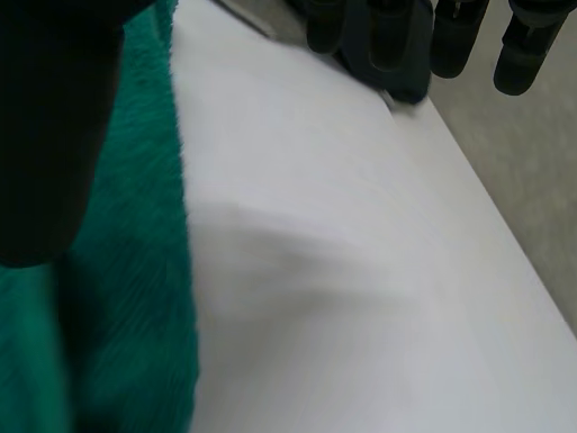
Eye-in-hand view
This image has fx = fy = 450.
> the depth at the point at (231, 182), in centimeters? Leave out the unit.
27.4
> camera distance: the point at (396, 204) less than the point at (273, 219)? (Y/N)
N
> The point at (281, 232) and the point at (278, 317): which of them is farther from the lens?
point at (281, 232)
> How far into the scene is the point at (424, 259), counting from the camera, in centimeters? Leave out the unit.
36.9
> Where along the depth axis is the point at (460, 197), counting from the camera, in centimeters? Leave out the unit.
51.9
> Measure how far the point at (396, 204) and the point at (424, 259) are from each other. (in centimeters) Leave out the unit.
5.7
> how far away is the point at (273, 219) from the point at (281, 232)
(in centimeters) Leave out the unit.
1.0
